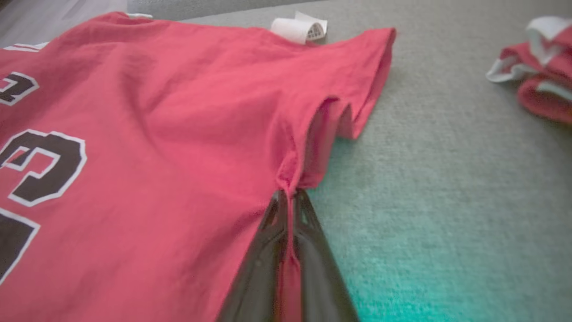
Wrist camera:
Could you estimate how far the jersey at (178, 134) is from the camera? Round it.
5 inches
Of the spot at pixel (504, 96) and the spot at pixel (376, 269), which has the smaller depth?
the spot at pixel (376, 269)
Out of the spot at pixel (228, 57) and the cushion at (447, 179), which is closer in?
the cushion at (447, 179)
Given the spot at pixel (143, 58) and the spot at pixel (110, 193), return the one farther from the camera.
the spot at pixel (143, 58)
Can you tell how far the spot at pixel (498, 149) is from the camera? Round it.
4 inches
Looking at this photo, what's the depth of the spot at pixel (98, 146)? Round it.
5 inches
